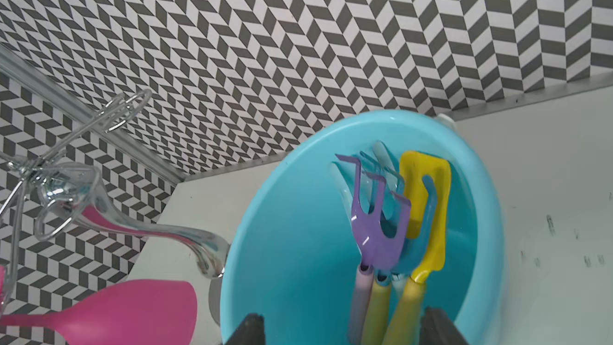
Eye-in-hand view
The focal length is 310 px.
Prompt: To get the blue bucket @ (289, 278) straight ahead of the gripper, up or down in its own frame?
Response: It's down.

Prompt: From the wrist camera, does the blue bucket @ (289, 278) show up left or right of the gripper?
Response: From what I can see, left.

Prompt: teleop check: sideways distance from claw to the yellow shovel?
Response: Best guess: 0.074 metres right.

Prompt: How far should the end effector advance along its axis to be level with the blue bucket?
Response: Estimated 0.152 metres.

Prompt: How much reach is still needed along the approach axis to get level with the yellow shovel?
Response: Still 0.160 metres.

